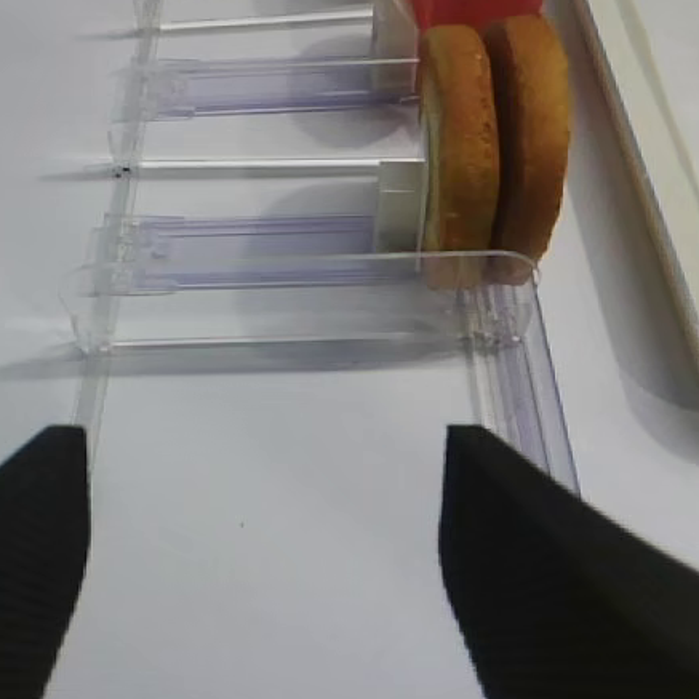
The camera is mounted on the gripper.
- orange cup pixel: No orange cup in view
- bun halves pixel: (491, 144)
